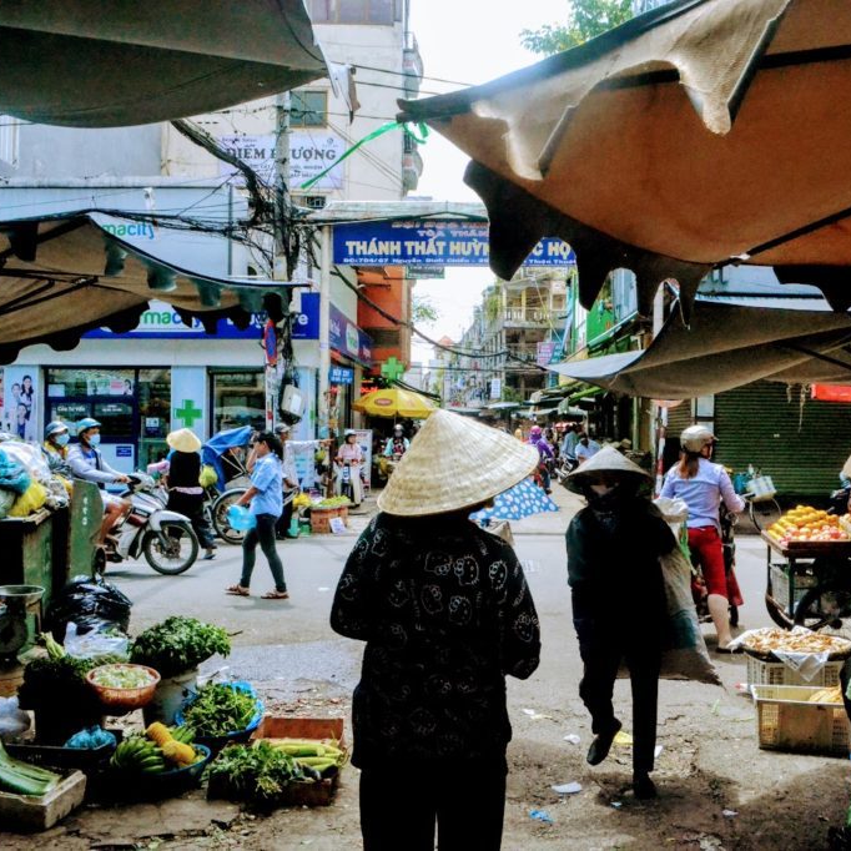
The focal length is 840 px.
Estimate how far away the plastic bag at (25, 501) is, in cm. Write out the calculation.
Edge pixels: (8, 517), (42, 484)
True size ≈ 36.1 cm
Size in pixels = √((42 − 8)² + (517 − 484)²) = 47 px
Distance from the camera = focal length × true size / size in pixels = 840 × 36.1 / 47 = 645.2 cm
